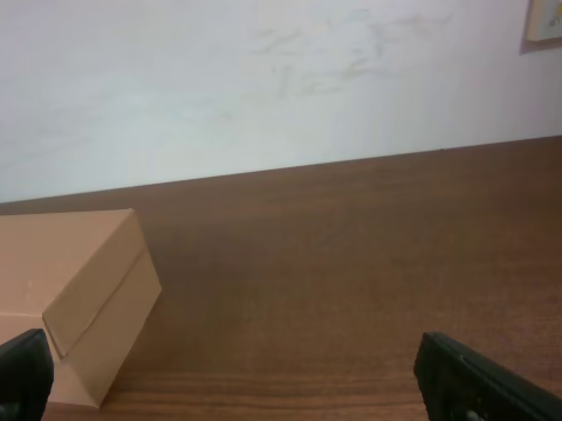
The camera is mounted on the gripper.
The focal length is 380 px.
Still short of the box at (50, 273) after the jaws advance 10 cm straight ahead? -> yep
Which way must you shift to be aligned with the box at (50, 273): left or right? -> left
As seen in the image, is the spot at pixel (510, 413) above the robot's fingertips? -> nope
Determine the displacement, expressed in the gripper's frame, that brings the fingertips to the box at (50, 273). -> 13.7 cm left / 8.6 cm down / 15.9 cm forward
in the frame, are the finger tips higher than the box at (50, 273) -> nope
